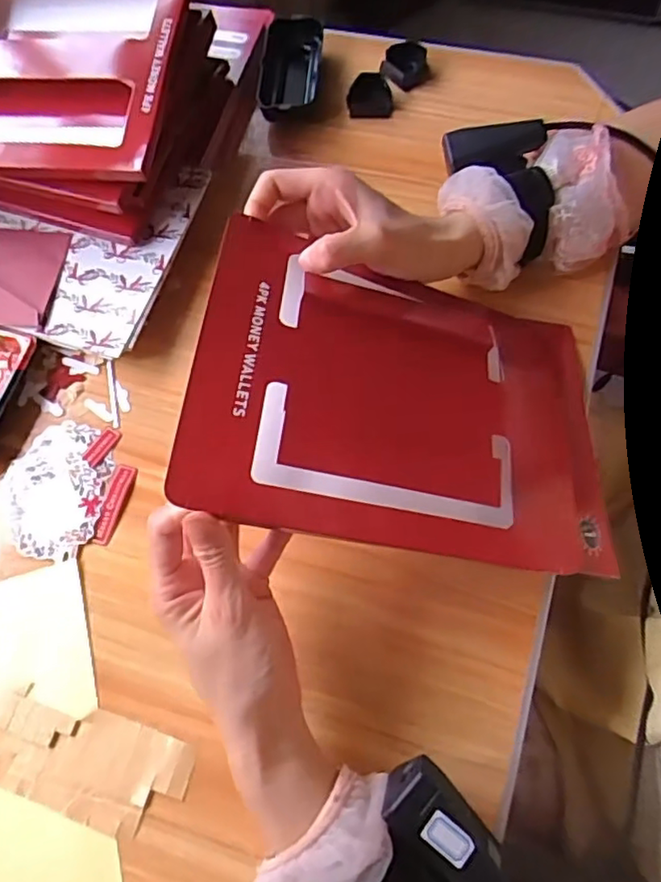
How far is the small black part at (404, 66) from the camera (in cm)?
54.7
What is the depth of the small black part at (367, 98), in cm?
53.6
